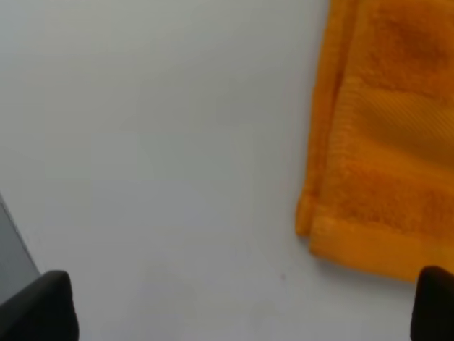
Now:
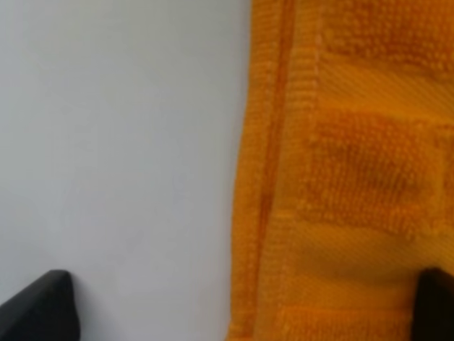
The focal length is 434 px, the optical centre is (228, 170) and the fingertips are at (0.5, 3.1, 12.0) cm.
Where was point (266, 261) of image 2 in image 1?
[336, 120]
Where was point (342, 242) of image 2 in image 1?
[393, 104]
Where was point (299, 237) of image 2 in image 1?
[362, 100]
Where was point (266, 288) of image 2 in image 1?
[334, 142]
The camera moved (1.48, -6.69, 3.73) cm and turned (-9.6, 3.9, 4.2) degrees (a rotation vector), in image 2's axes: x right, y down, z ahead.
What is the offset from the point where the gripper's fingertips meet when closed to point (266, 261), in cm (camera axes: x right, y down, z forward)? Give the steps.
Match in image 1: (336, 120)
Lens distortion: small
Without the rotation = (336, 120) rotated by (9.6, -3.9, -4.2) degrees = (302, 38)
Disparity in y = 38 - 261 = -223 px
Pixels from centre = 38 - 170 = -132 px
Depth = (focal length * move down - pixels from centre * move ahead) / disparity = (434 * (-6.69) - (-132) * 3.73) / (-223) = (-2903.46 - (-492.36)) / (-223) = -2411.1 / (-223) = 10.8 cm
Right of the camera = (x - centre x) * depth / focal length = (266 - 228) * 10.8 / 434 = 0.9 cm
Down from the camera = (y - centre y) * depth / focal length = (261 - 170) * 10.8 / 434 = 2.3 cm
From the fingertips = (right, down, depth) - fingertips = (0.9, 2.3, 10.8) - (0.5, 3.1, 12.0) = (0.4, -0.8, -1.2) cm
Is that point where the fingertips would close? maybe
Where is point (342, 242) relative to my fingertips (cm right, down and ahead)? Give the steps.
Match in image 1: (393, 104)
Lens distortion: small
Without the rotation = (393, 104) rotated by (9.6, -3.9, -4.2) degrees = (358, 18)
Disparity in y = 18 - 242 = -224 px
Pixels from centre = 18 - 170 = -152 px
Depth = (focal length * move down - pixels from centre * move ahead) / disparity = (434 * (-6.69) - (-152) * 3.73) / (-224) = (-2903.46 - (-566.96)) / (-224) = -2336.5 / (-224) = 10.4 cm
Right of the camera = (x - centre x) * depth / focal length = (342 - 228) * 10.4 / 434 = 2.7 cm
Down from the camera = (y - centre y) * depth / focal length = (242 - 170) * 10.4 / 434 = 1.7 cm
From the fingertips = (right, down, depth) - fingertips = (2.7, 1.7, 10.4) - (0.5, 3.1, 12.0) = (2.2, -1.4, -1.6) cm
Is that point where the fingertips would close? no
